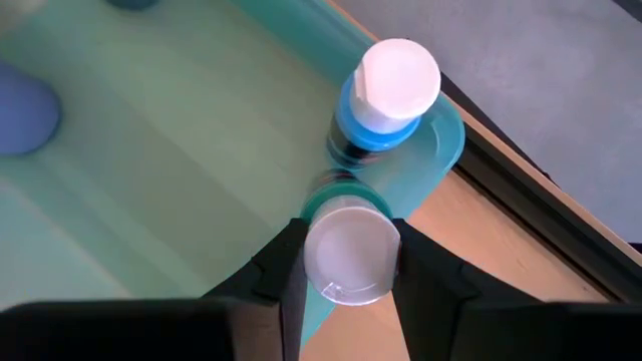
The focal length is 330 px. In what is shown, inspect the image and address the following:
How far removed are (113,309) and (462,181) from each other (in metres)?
0.204

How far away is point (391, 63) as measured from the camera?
9.6 centimetres

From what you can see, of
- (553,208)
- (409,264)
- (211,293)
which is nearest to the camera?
(211,293)

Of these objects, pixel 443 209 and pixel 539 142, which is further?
pixel 539 142

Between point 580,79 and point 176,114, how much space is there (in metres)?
1.410

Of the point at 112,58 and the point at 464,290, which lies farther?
the point at 112,58

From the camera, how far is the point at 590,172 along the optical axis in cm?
110.4

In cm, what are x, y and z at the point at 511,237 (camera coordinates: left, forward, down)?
(-12.0, 20.2, 3.7)

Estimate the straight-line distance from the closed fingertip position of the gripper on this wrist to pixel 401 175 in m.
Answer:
0.094

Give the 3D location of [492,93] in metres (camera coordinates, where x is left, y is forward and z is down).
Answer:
(-0.596, 1.117, -0.291)

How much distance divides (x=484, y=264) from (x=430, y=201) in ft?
0.164

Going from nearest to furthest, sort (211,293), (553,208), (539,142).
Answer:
(211,293)
(553,208)
(539,142)

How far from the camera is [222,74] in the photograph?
0.204 m

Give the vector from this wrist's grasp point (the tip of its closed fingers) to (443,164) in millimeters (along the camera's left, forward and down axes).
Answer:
(-43, 31, -24)

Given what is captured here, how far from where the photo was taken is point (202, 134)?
19.9 cm

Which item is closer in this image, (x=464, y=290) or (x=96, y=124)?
(x=464, y=290)

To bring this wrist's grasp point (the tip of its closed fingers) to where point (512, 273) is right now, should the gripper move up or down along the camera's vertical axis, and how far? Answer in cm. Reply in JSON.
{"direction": "down", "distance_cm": 4.0}

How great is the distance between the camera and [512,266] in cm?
19.9

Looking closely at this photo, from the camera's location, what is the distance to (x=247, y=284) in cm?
6.3

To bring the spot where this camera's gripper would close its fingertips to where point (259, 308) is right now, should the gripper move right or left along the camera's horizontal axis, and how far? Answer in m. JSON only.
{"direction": "left", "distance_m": 0.019}

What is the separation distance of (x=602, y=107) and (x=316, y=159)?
138.1 centimetres

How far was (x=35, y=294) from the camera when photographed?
0.183 metres

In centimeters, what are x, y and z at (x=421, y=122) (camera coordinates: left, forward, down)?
(-5.2, 16.5, -2.8)

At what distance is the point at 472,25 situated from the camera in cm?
113.9

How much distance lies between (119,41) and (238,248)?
0.149 metres

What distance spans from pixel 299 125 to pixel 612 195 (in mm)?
1355

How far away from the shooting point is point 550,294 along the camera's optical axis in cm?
19.9
